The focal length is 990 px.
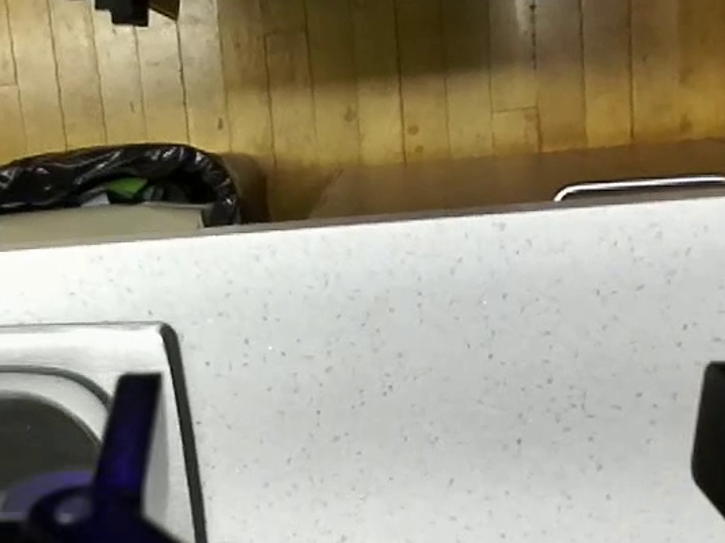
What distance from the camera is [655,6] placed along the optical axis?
1265mm

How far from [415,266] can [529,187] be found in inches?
24.71

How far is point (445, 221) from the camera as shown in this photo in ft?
1.66

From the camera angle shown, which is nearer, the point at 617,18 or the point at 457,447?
the point at 457,447

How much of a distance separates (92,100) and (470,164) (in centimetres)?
49.5

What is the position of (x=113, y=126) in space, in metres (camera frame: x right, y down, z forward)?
(-0.330, -0.192, 1.290)

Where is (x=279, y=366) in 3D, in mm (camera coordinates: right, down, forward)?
(-43, 49, 513)

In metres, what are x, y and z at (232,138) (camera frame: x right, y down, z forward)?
(-0.171, -0.173, 1.290)

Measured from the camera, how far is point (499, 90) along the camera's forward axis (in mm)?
1280

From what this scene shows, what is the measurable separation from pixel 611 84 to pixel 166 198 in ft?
2.20

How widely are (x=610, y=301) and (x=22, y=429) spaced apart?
1.224 feet

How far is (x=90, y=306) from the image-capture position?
507 mm

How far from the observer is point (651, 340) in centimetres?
51.1

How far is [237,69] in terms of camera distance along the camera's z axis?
1.28 metres

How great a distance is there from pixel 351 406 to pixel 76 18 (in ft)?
3.04

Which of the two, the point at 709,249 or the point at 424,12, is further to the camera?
the point at 424,12

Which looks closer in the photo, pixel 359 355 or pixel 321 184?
pixel 359 355

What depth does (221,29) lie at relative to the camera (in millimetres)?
1270

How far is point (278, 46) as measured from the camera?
1272 millimetres

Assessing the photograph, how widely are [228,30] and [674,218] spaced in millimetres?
878

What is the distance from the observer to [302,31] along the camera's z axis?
127.0 cm
